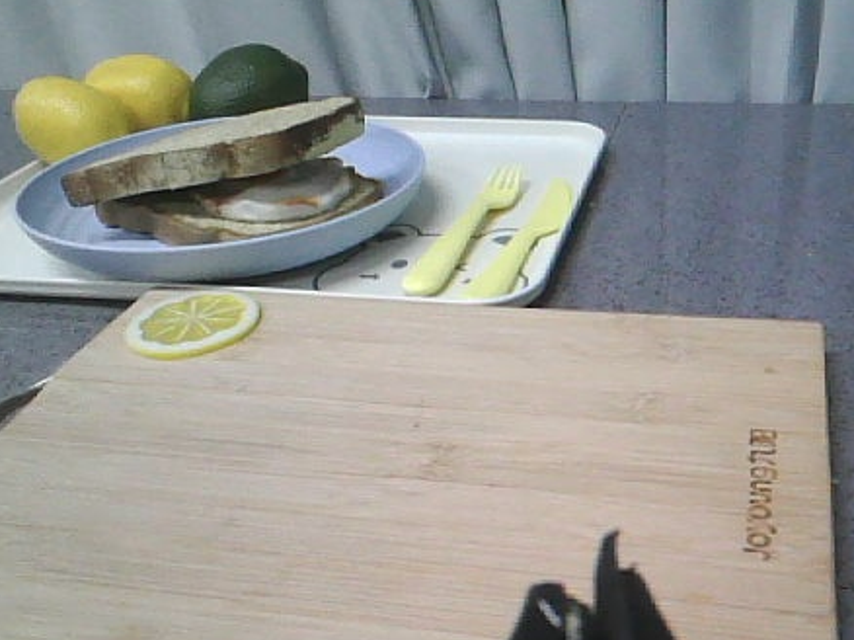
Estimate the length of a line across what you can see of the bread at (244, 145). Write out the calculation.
Actual size ≈ 16.2 cm
Endpoints: (63, 185), (362, 120)
Apparent size = sqrt((362 - 63)^2 + (185 - 120)^2) = 306 px
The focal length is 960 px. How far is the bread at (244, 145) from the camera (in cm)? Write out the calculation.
Depth = focal length * actual size / apparent size = 960 * 16.2 / 306 = 50.8 cm
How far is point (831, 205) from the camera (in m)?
0.574
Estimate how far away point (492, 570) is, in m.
0.309
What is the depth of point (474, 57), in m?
0.755
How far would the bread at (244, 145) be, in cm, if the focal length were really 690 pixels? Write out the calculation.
Depth = focal length * actual size / apparent size = 690 * 16.2 / 306 = 36.5 cm
